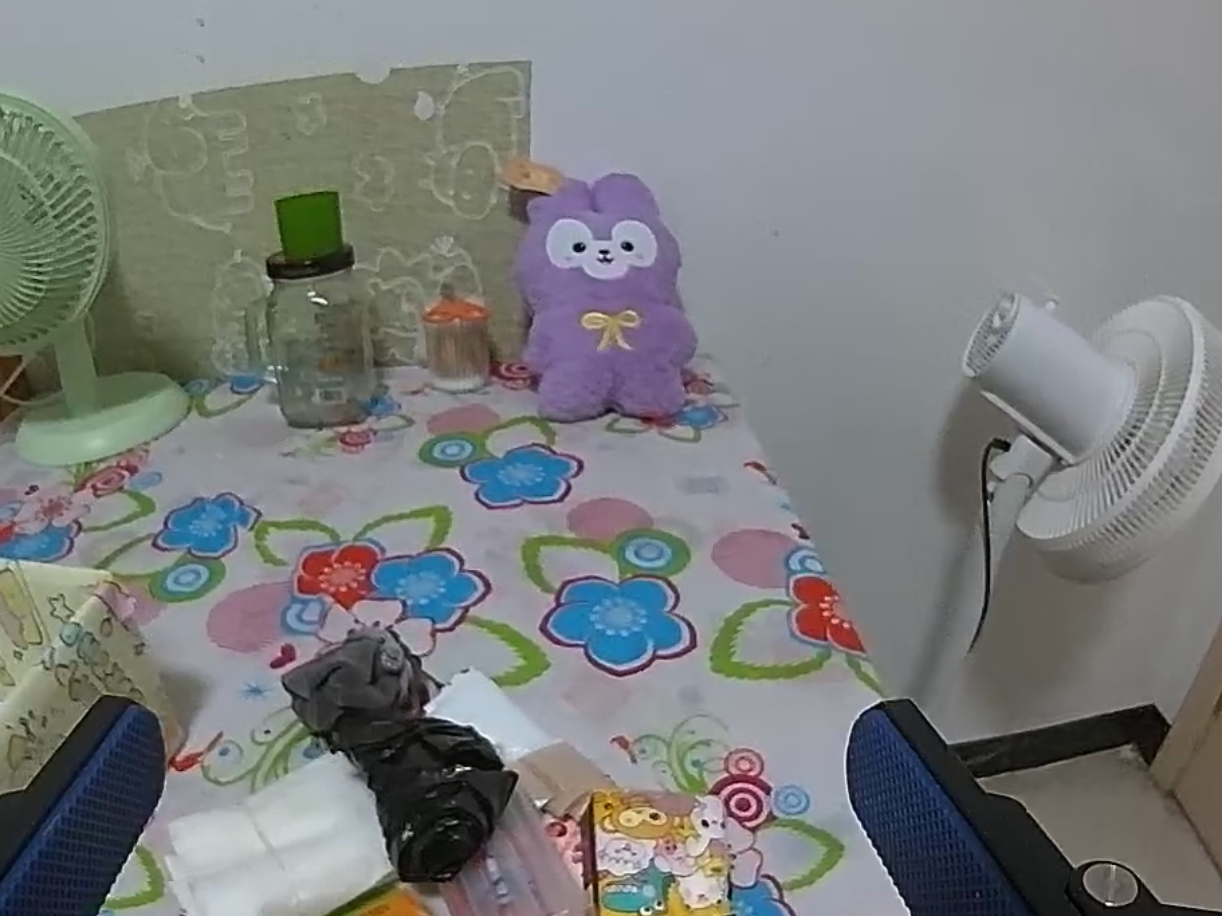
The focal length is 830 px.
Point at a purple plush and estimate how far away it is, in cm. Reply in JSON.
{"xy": [612, 341], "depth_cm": 63.2}
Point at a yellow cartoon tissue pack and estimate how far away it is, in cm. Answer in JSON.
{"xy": [656, 849], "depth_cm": 26.1}
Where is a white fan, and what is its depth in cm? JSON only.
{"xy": [1126, 419], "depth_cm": 57.8}
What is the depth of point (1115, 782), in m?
1.031
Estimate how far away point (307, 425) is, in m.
0.671
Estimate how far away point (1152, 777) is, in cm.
100.7
